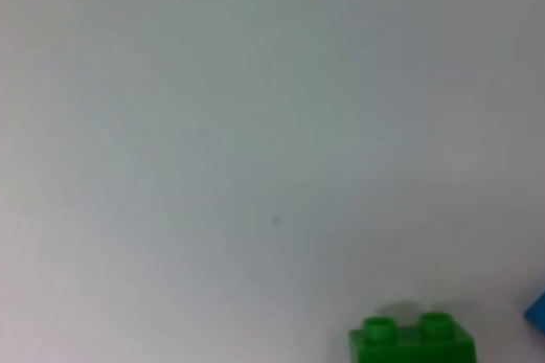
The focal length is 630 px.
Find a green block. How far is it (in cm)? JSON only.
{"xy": [413, 343], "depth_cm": 16.8}
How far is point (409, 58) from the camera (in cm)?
18.1
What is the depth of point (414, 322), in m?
0.180
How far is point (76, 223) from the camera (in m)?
0.183
